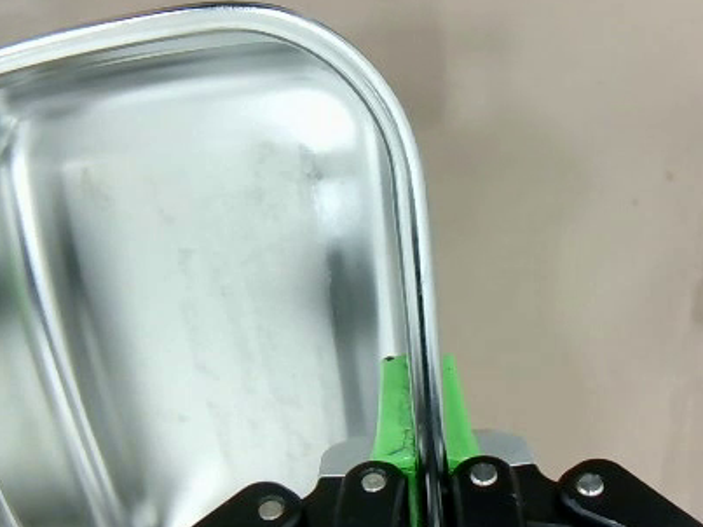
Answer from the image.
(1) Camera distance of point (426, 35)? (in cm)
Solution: 33.5
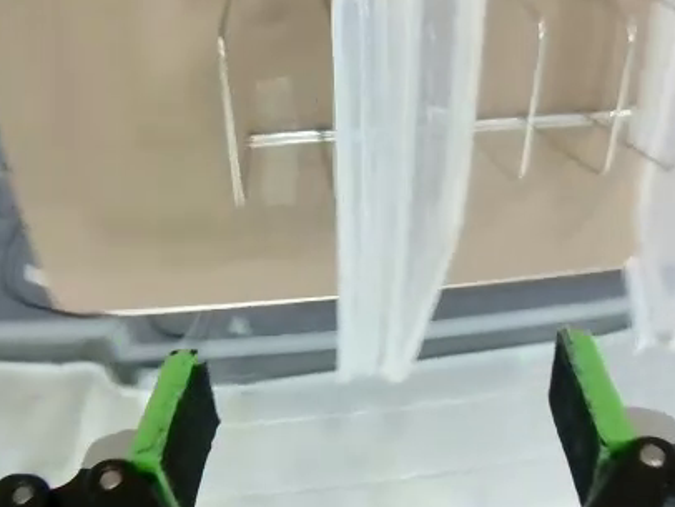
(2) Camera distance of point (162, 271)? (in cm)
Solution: 36.1
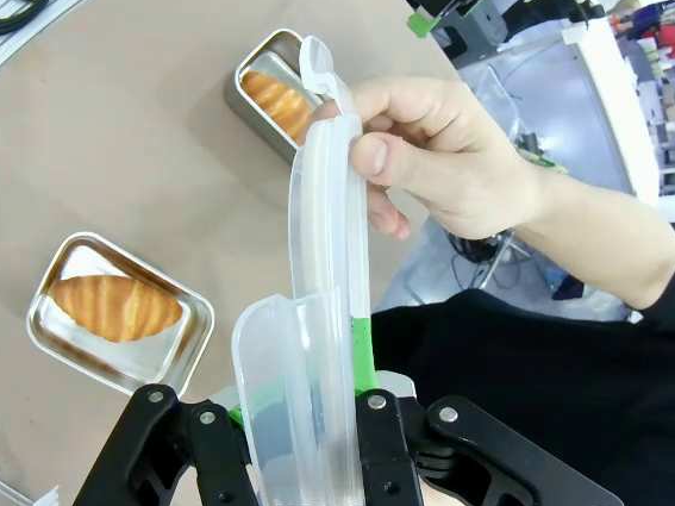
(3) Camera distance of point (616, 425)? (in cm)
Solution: 38.4
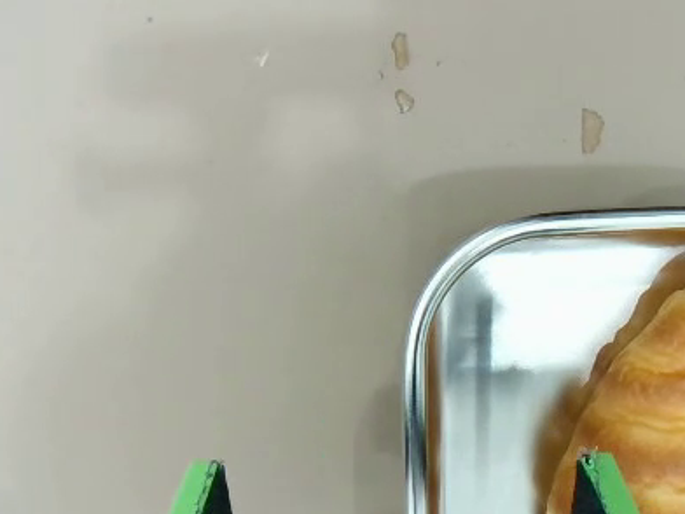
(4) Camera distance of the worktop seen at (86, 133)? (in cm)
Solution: 17.4
